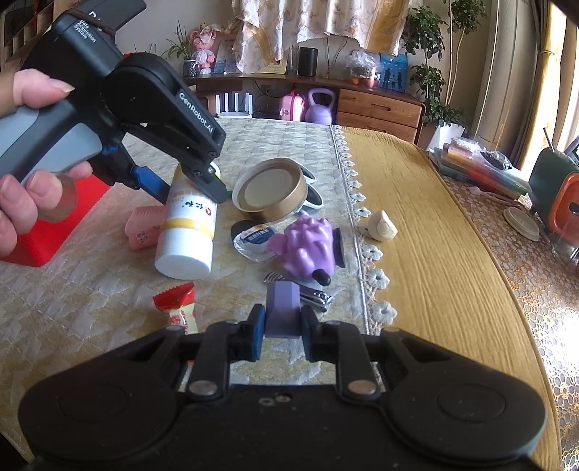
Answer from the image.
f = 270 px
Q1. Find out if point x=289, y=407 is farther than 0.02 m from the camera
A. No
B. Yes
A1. B.

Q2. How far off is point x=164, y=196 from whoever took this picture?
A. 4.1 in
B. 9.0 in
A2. B.

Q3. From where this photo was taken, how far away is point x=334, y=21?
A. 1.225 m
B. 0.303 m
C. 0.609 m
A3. A.

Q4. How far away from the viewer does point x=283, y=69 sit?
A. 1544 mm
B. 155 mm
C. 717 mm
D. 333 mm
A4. A.

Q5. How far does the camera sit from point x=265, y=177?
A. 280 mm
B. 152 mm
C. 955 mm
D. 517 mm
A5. A.

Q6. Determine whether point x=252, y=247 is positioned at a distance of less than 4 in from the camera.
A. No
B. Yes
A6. A.

